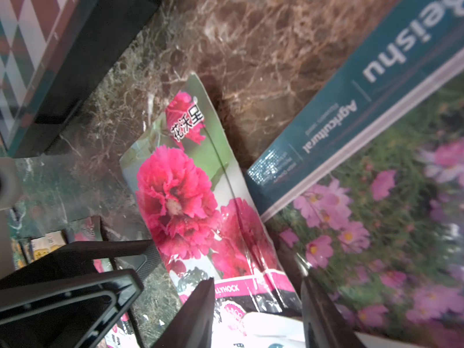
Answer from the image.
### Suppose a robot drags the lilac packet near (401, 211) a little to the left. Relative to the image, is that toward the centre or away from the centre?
toward the centre

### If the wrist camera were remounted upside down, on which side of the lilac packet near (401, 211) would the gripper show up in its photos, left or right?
right

